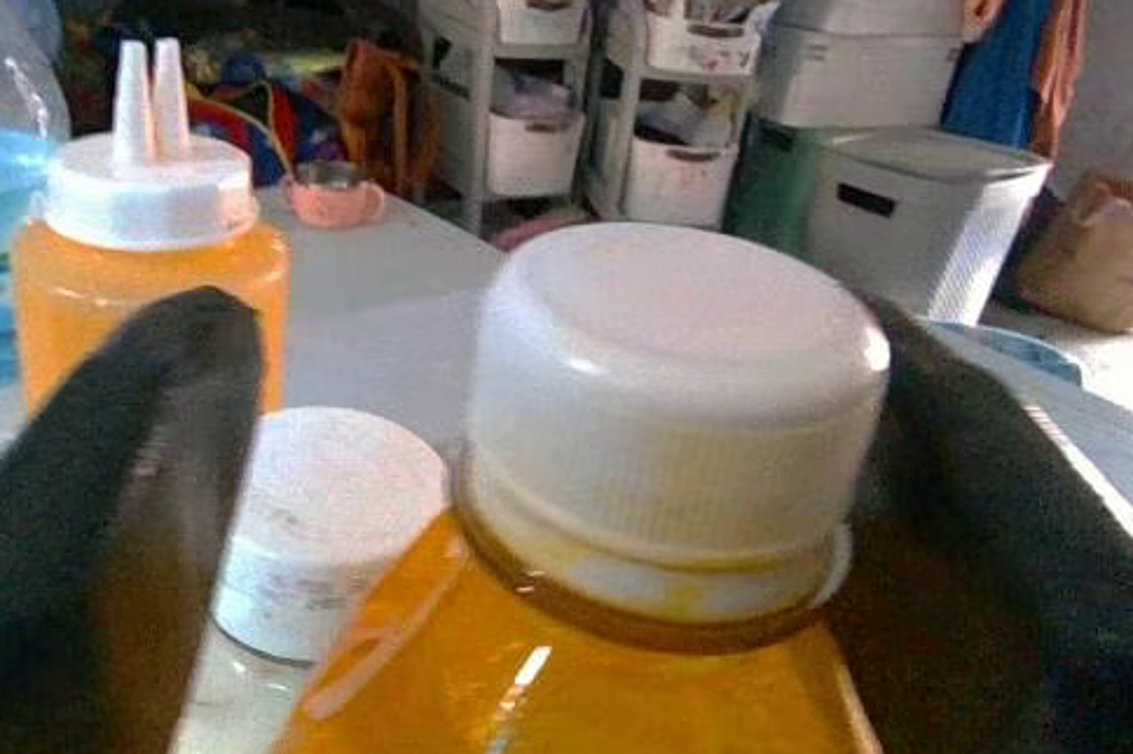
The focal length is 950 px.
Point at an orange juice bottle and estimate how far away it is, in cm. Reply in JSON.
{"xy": [150, 209], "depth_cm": 18.2}
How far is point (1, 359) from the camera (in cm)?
23.6
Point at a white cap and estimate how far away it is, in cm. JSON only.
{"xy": [677, 385], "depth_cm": 5.9}
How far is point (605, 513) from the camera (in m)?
0.061
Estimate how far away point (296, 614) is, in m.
0.127
